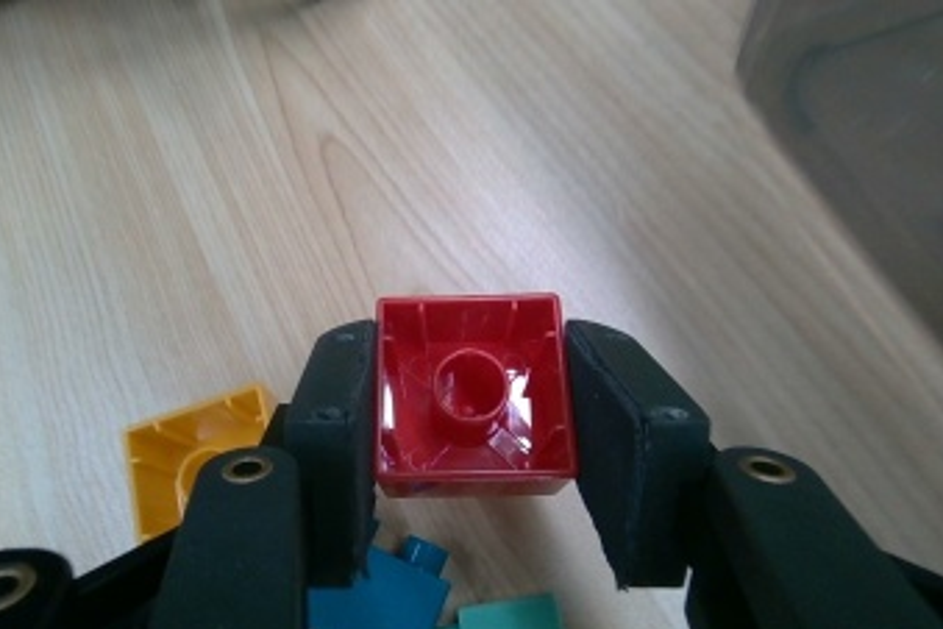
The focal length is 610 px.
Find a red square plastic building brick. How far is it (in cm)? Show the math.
Location: (474, 396)
Edges: (477, 299), (477, 494)
Size in the image = 494 − 299 = 195 px
Real size ≈ 3.4 cm
Distance from the camera = focal length × real size / size in the image = 610 × 3.4 / 195 = 10.6 cm
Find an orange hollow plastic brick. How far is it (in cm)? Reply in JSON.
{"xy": [173, 441], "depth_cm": 13.1}
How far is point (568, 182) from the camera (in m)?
0.167
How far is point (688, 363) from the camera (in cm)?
14.4
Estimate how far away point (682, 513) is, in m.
0.074
